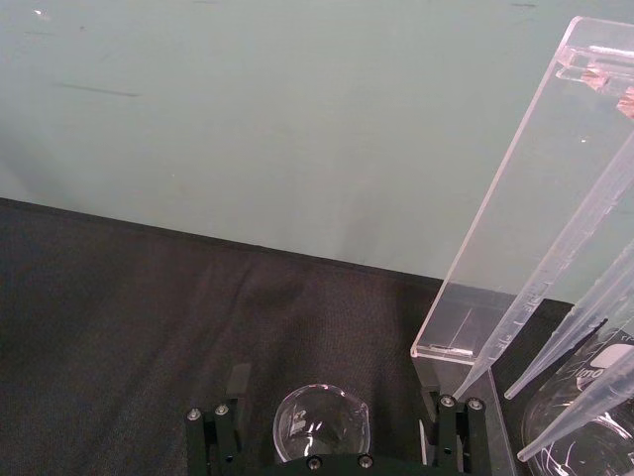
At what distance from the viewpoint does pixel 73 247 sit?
0.911 ft

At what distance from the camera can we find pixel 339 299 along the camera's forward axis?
271 mm

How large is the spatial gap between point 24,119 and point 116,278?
49.2cm

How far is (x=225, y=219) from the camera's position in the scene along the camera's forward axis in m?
0.677

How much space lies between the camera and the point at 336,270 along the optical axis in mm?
291

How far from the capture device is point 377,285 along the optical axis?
28.7cm

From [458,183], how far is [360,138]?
15.7 cm

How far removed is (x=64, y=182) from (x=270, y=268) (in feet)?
1.824

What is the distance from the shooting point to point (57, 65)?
52.3cm

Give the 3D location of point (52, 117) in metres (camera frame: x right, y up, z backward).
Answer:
(-0.394, 0.182, -0.578)

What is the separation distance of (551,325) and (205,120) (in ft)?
1.582

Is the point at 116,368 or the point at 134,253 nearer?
the point at 116,368

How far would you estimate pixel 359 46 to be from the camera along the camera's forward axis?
455 mm

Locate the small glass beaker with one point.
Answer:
(319, 421)

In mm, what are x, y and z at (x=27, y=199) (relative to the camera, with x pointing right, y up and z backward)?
(-515, 70, -690)

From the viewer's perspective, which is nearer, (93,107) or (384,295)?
(384,295)

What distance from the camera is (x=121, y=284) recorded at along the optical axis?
25.8 centimetres

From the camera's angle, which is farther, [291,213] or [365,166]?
[291,213]
